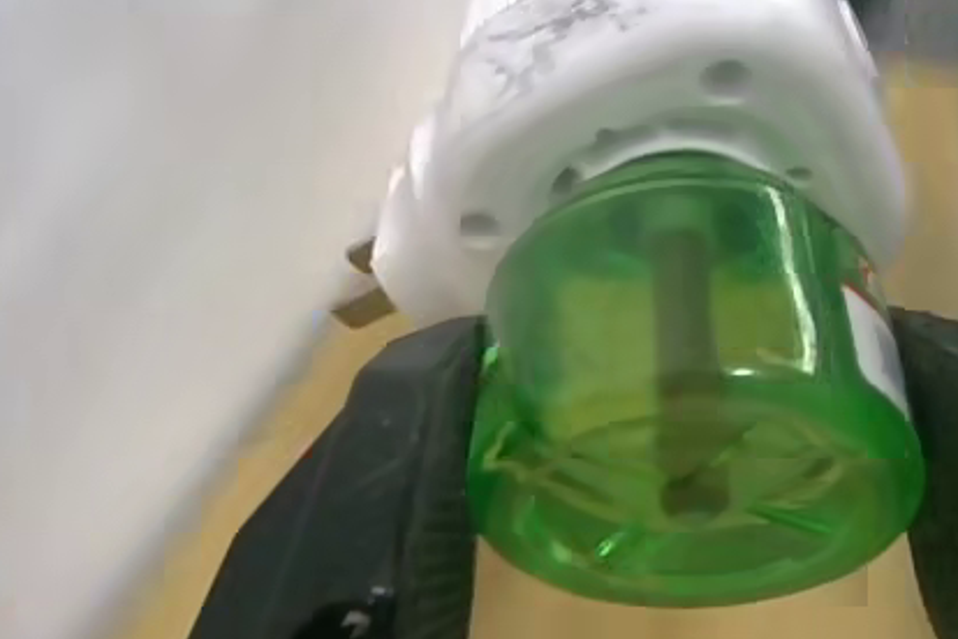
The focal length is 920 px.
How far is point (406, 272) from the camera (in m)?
0.114
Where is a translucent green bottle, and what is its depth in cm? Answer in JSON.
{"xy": [697, 441], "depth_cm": 7.7}
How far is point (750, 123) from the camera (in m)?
0.094
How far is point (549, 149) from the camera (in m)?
0.095
